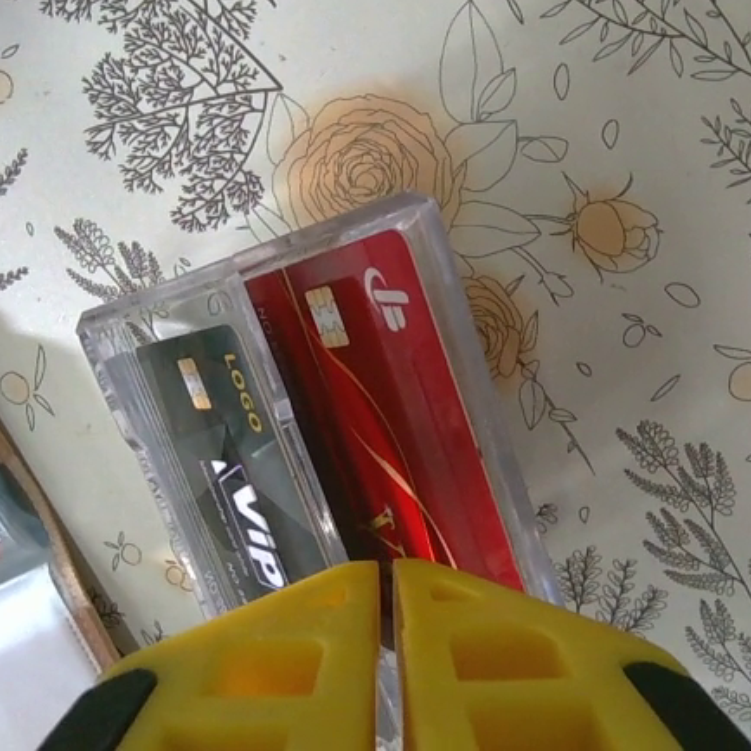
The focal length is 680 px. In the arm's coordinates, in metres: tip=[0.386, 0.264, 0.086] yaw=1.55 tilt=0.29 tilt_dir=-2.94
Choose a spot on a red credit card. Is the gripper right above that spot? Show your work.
Red credit card: at (345, 314)
Spot straight below the gripper: (394, 526)
Gap right in the picture: about -0.007 m
Gap up in the picture: about 0.037 m
Picture right, in the arm's axes = (cos(yaw), sin(yaw)) = (cos(1.55), sin(1.55)) = (0.021, 1.000)
Picture up, in the arm's axes = (-sin(yaw), cos(yaw)) = (-1.000, 0.021)
Move = gap right * picture right + gap up * picture up = -0.007 * (0.021, 1.000) + 0.037 * (-1.000, 0.021) = (-0.037, -0.006) m
Goal = tip + move = (0.386, 0.264) + (-0.037, -0.006) = (0.349, 0.258) m
Length of the move = sqrt((-0.037)^2 + (-0.006)^2) = 0.037 m
Lined up (within 0.02 m)? 0.037 >= 0.02, so no
